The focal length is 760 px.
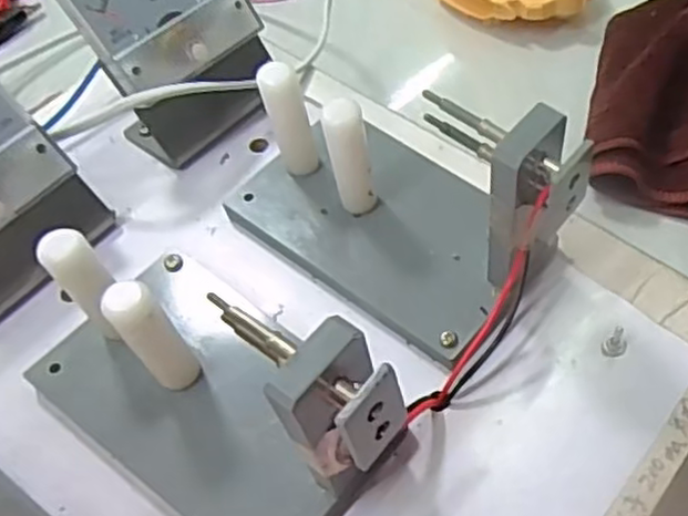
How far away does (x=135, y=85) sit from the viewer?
32.3 centimetres

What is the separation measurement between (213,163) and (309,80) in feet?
0.203

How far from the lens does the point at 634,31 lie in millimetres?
421

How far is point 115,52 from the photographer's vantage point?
0.318 metres

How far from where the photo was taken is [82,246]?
26.3 cm

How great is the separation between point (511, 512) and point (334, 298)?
10.7 centimetres

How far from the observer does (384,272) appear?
0.982 feet

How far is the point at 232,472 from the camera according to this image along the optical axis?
10.23 inches

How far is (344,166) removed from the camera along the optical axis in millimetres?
292

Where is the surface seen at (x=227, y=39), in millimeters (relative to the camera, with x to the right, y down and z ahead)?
(-45, -90, 338)

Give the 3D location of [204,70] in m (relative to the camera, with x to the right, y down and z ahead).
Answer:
(-0.054, -0.077, 0.336)

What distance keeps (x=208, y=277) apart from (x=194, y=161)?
0.064 m

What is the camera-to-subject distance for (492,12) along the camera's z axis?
18.27 inches

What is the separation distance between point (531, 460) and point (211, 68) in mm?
207

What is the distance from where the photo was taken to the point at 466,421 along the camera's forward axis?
0.869ft

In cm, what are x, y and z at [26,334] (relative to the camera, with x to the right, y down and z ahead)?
(-11.7, 3.0, 31.8)

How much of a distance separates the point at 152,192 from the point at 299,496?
0.518 ft
